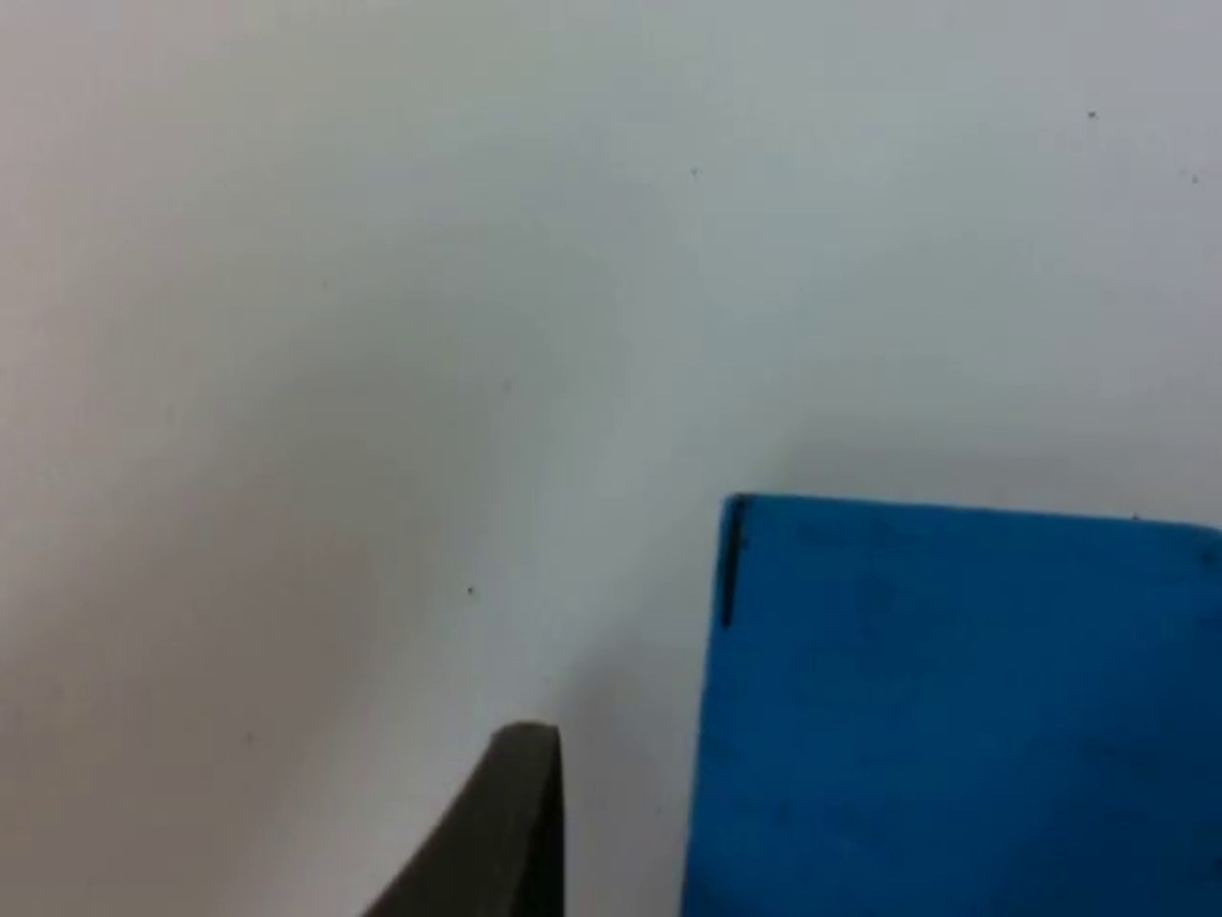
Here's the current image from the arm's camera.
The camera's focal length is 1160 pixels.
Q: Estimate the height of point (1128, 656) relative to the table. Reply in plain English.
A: Point (1128, 656) is 4.9 centimetres above the table.
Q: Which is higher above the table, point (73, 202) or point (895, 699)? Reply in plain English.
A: The one that's higher is point (895, 699).
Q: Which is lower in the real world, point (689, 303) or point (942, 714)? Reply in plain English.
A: Of point (689, 303) and point (942, 714), point (689, 303) is lower.
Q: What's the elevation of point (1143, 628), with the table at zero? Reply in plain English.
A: Point (1143, 628) is 4.9 centimetres above the table.
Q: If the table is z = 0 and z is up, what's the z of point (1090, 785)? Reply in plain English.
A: Point (1090, 785) is 4.9 centimetres above the table.
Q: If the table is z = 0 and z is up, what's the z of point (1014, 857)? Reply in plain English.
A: Relative to the table, the height of point (1014, 857) is 4.9 centimetres.
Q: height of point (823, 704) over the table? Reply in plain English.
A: Point (823, 704) is 4.8 centimetres above the table.
